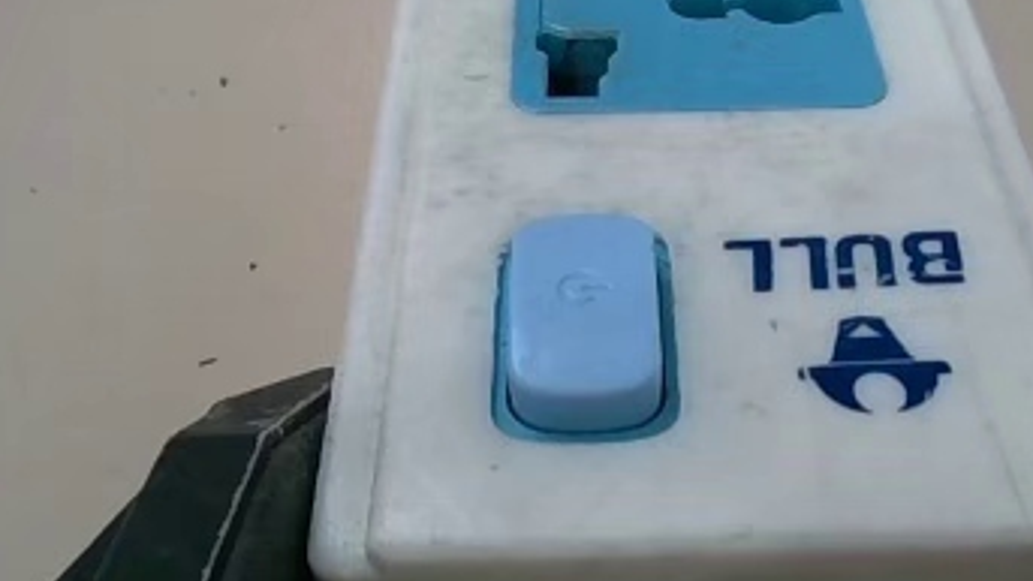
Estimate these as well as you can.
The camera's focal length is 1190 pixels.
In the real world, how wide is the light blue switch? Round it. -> 1 cm.
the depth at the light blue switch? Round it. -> 8 cm.
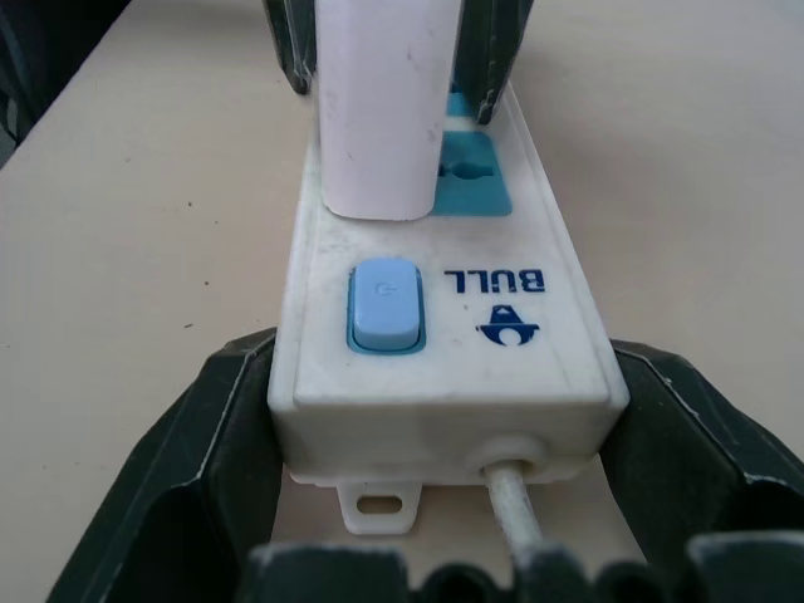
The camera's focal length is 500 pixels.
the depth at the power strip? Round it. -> 7 cm.
